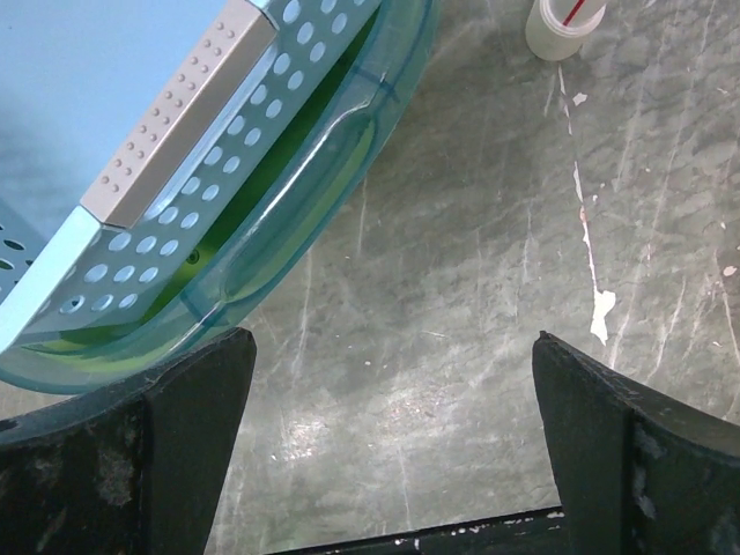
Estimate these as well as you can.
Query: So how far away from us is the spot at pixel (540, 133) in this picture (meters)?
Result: 0.297 m.
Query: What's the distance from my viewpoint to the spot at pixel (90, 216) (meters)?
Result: 0.156 m.
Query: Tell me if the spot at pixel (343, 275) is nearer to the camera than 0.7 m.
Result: Yes.
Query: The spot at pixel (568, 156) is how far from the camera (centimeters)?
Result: 29.6 cm.
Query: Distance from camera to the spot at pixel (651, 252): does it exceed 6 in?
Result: Yes.
